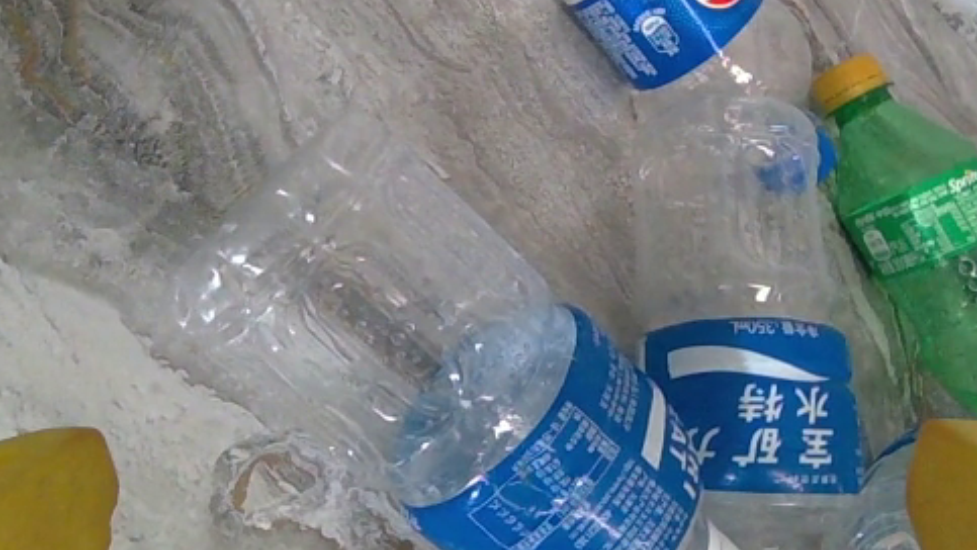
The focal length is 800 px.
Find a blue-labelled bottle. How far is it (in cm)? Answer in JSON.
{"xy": [352, 300], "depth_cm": 15.9}
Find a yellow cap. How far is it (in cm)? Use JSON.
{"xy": [860, 73], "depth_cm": 34.9}
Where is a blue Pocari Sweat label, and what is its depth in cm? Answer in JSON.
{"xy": [569, 528], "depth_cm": 16.7}
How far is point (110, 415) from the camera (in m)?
0.177
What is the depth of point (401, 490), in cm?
17.3
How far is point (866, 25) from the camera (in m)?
0.432
